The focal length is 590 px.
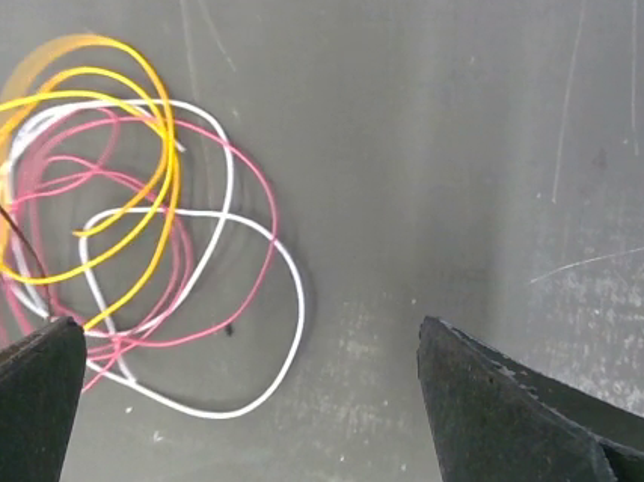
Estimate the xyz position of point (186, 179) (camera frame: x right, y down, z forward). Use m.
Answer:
(-0.055, -0.024, 0.233)

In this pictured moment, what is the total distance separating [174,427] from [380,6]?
18.1 centimetres

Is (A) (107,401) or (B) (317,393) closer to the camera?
(B) (317,393)

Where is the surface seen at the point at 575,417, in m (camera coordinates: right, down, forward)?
(0.037, 0.026, 0.089)

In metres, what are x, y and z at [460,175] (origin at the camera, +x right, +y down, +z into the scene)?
(0.047, -0.023, 0.209)

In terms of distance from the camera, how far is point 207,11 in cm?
23.1

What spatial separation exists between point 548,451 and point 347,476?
0.147 m

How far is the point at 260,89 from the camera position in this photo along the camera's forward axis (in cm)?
22.6

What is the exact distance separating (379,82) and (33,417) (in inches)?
6.29

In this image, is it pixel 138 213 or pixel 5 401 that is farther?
pixel 138 213

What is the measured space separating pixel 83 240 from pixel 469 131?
0.161 metres

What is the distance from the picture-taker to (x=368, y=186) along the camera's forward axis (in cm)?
21.7

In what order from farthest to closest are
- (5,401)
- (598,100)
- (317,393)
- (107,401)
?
(107,401) > (317,393) > (598,100) > (5,401)

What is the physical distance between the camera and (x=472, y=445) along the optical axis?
114 millimetres

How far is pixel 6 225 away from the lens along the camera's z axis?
0.255m

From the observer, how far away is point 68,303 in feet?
0.810

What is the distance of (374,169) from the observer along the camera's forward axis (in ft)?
0.709

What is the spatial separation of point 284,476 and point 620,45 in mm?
190

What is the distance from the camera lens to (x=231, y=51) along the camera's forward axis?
229 mm

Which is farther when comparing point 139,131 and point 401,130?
point 139,131

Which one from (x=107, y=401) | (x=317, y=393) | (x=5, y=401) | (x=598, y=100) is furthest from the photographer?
(x=107, y=401)

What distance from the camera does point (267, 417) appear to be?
0.745 ft

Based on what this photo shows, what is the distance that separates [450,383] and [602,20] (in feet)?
0.454
